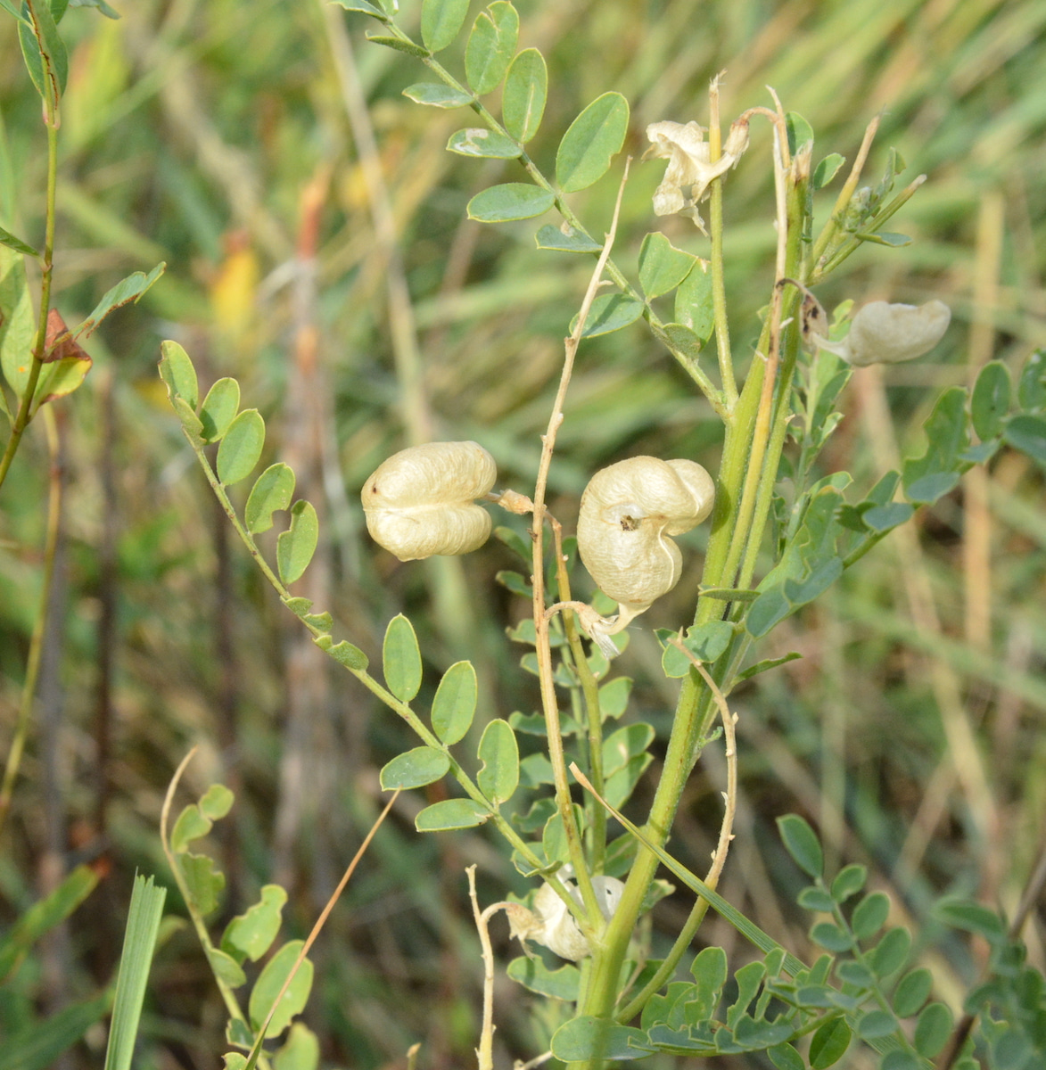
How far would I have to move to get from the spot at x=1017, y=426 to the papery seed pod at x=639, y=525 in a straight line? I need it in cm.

5.0

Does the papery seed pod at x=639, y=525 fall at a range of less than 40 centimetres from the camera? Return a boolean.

True

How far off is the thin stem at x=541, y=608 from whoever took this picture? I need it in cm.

22.2

